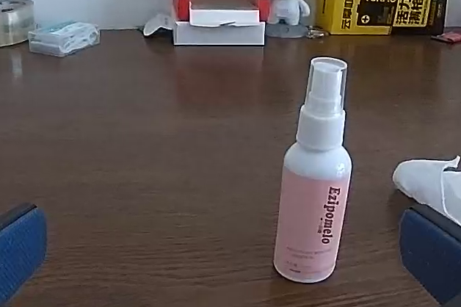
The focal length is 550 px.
Camera depth of the yellow box at x=385, y=6 relative to the pink spray bottle: farther.
The way the pink spray bottle must go, vertically in the frame, to land at the yellow box at x=385, y=6 is up.
